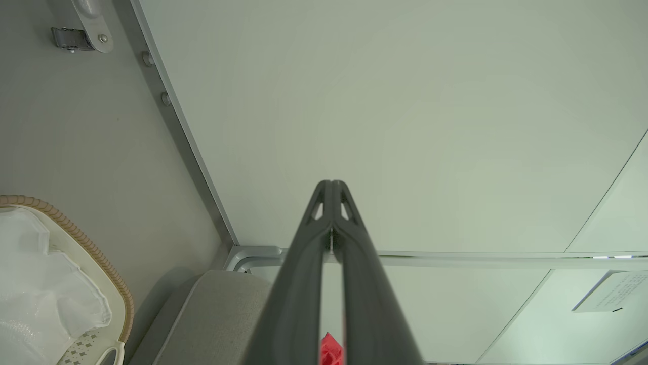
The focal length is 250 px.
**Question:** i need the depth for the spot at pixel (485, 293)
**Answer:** 88.9 cm

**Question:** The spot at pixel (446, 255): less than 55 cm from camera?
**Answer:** No

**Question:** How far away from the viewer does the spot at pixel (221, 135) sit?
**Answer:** 64.0 cm

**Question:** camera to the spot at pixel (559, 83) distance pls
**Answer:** 46.7 cm

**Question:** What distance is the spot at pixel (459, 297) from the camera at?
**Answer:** 92.1 cm

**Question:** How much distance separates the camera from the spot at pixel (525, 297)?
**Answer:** 86.7 cm

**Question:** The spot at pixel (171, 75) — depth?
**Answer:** 55.8 cm

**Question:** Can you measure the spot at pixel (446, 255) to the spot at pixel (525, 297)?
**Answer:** 38.0 cm

